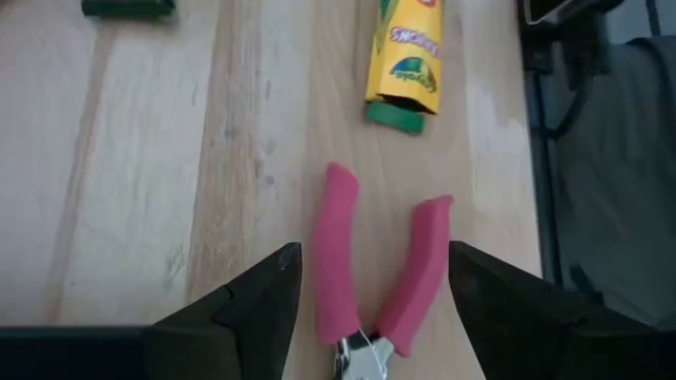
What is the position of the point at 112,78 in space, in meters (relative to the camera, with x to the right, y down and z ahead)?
(-0.096, -0.049, 0.143)

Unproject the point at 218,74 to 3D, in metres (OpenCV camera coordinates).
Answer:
(-0.056, -0.055, 0.156)

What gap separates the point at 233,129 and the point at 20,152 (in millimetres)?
79

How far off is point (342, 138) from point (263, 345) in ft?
0.376

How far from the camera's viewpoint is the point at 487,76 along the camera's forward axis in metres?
0.204

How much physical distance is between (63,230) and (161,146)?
47mm

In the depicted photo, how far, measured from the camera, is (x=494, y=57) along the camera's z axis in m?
0.209

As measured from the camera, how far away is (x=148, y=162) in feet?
0.461

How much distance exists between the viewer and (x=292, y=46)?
0.558 ft

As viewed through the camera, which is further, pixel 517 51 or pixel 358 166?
pixel 517 51

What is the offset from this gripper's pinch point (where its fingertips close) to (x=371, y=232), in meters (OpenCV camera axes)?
(0.004, 0.000, 0.054)

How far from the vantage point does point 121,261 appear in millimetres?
131

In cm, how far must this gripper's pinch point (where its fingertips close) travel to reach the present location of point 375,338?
5.3

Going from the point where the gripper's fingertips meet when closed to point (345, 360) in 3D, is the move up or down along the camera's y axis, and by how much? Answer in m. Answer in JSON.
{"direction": "down", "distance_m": 0.047}

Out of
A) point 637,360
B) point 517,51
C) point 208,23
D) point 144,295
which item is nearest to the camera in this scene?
point 637,360

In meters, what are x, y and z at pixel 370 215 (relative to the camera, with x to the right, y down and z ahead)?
(0.014, 0.011, 0.165)

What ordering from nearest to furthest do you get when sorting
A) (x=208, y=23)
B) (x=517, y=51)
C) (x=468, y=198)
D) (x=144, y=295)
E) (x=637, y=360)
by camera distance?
(x=637, y=360) < (x=144, y=295) < (x=208, y=23) < (x=468, y=198) < (x=517, y=51)

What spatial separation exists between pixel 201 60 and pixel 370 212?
0.105 m

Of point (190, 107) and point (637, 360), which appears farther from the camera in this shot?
point (190, 107)

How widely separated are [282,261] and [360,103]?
0.362 ft

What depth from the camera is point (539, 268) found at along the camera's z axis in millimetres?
188

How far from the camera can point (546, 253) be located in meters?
0.192

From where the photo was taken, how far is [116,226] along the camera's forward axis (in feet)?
0.435

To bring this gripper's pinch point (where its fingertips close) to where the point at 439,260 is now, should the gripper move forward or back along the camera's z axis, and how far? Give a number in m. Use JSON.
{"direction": "forward", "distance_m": 0.044}

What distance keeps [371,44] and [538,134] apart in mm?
115

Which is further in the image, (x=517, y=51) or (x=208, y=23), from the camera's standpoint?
(x=517, y=51)

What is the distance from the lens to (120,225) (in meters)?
0.133
